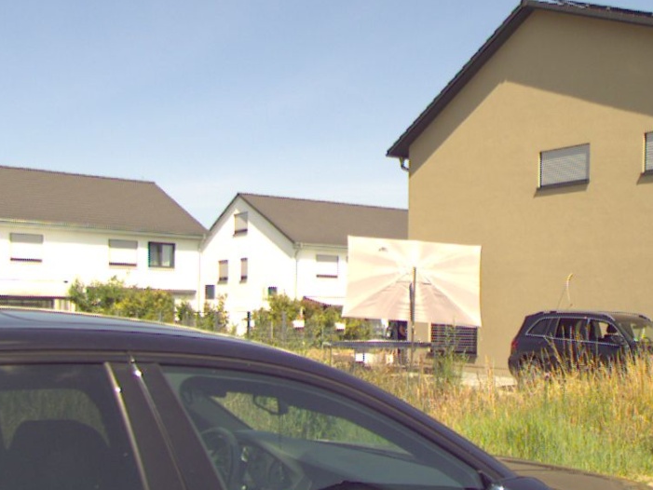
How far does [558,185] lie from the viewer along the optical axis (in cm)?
2164

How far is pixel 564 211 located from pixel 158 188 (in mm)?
36212

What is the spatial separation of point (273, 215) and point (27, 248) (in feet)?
52.0

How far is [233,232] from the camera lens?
59290 millimetres

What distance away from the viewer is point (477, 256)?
22.5 meters

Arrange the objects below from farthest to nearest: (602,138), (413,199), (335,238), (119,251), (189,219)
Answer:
1. (335,238)
2. (189,219)
3. (119,251)
4. (413,199)
5. (602,138)

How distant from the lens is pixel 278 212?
56.5 m

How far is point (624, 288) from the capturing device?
20.0 meters

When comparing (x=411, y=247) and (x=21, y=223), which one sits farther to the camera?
(x=21, y=223)

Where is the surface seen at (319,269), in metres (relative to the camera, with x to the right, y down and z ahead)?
(-0.41, 1.41, 53.94)

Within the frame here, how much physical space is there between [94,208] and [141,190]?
5.54m

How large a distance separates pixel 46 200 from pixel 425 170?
89.3 feet

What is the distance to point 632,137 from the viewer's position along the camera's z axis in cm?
2004

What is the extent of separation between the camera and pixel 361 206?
206ft

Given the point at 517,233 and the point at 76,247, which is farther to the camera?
the point at 76,247

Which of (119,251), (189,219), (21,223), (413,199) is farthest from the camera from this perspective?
(189,219)

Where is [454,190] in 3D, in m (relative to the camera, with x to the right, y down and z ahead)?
(3.39, -1.36, 24.63)

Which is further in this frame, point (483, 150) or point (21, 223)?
point (21, 223)

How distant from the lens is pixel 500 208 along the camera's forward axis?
23.2 meters

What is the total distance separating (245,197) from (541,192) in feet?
122

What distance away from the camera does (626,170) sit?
65.9 feet

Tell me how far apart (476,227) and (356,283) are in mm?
3889

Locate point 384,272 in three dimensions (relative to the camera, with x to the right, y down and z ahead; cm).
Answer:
(139, 64, 2192)
